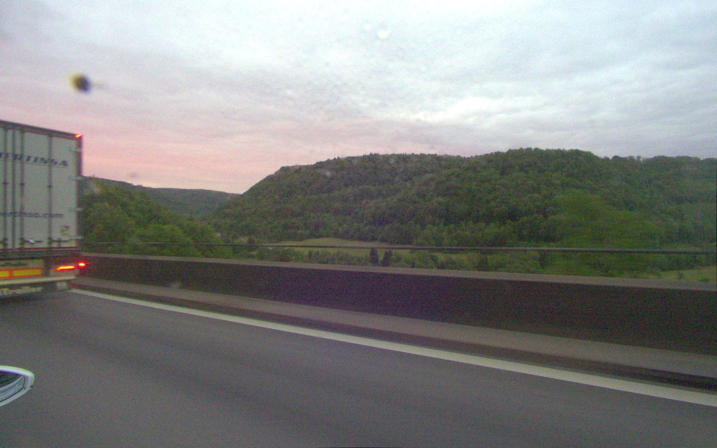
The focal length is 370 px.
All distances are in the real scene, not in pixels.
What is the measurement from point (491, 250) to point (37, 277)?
9473 mm

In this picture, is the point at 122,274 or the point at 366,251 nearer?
the point at 366,251

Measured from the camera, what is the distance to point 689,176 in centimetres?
2264

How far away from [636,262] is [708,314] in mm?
27828

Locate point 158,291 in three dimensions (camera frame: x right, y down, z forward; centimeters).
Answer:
(-498, 144, 910)

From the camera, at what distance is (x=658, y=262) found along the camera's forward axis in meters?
26.3

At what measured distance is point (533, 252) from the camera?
16.6 ft

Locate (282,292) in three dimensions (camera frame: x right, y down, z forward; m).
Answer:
(-1.53, 1.19, 7.34)

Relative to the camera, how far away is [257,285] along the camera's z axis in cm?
770

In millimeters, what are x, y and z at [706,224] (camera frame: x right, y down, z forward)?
(20493, -340, 21615)

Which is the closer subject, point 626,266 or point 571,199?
point 626,266

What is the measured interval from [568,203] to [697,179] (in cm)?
895

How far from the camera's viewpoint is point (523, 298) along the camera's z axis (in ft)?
16.3

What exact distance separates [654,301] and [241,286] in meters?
7.07

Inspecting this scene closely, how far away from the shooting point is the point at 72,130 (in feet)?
27.7

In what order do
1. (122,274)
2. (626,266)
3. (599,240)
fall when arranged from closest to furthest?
1. (122,274)
2. (626,266)
3. (599,240)

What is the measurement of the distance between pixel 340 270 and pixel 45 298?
7.25 meters

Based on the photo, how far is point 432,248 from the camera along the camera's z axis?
230 inches

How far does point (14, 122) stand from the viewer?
761 cm

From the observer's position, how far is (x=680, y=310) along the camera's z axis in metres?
4.08

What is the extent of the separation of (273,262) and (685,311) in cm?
676

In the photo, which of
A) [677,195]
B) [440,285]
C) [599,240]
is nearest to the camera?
[440,285]

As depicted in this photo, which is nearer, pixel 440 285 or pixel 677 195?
pixel 440 285
